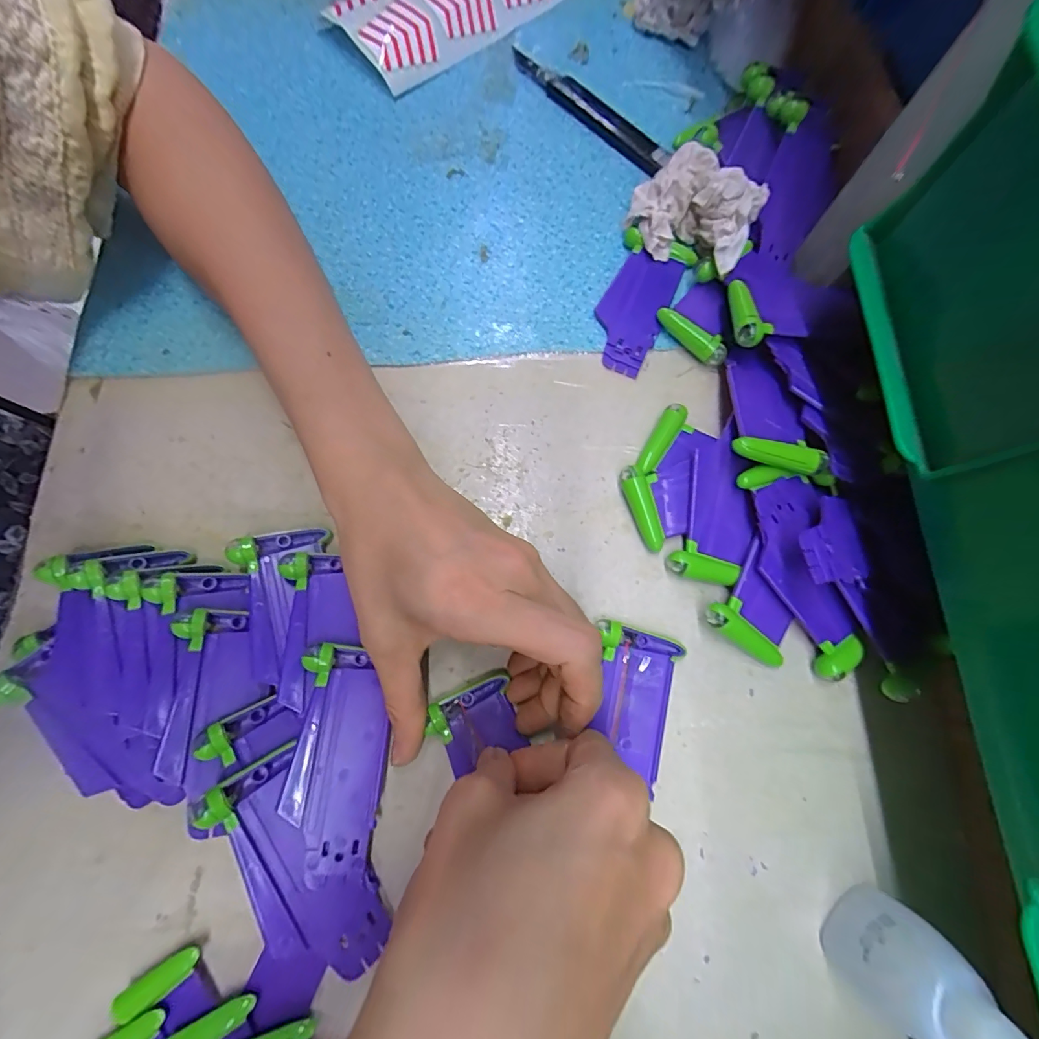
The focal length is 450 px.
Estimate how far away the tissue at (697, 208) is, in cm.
25.6
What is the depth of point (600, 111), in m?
0.284
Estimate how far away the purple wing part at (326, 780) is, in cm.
18.8
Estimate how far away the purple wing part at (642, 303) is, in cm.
25.9
